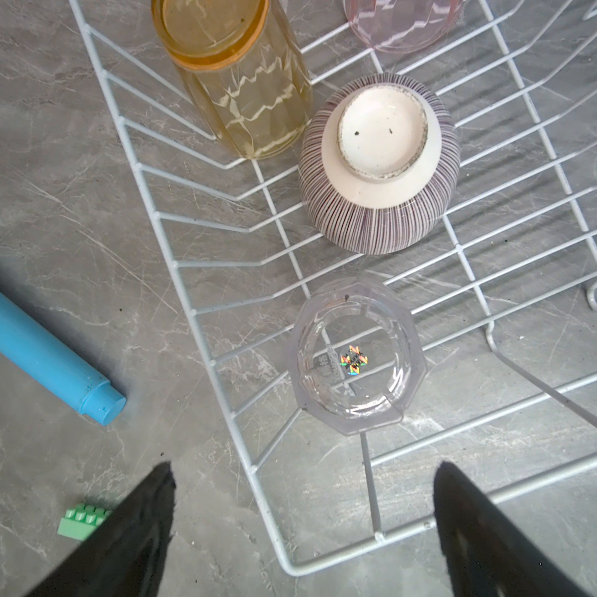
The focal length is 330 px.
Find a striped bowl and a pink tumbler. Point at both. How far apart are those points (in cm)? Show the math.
Striped bowl: at (371, 231), depth ≈ 21.2 cm
Pink tumbler: at (398, 26), depth ≈ 25.0 cm
Difference across the image ≈ 15.3 cm
Depth difference = 25.0 - 21.2 = 3.8 cm
Straight-line distance = sqrt(difference across the image^2 + depth difference^2) = sqrt(15.3^2 + 3.8^2) = 15.8 cm
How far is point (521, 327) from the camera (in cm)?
25.2
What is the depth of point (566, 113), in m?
0.229
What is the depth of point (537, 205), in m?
0.251
